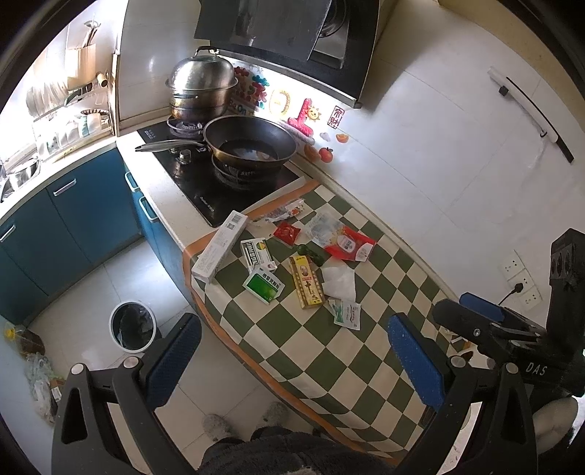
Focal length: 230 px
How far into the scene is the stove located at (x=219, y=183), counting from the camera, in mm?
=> Depth: 660 mm.
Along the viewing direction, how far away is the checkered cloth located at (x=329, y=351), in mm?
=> That's 468 mm.
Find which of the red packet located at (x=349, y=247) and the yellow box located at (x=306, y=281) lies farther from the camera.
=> My answer is the red packet.
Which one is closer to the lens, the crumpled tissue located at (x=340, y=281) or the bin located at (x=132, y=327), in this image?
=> The closer one is the crumpled tissue.
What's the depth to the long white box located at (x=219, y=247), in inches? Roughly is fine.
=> Roughly 20 in.
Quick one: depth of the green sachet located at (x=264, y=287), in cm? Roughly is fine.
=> 50 cm or so.
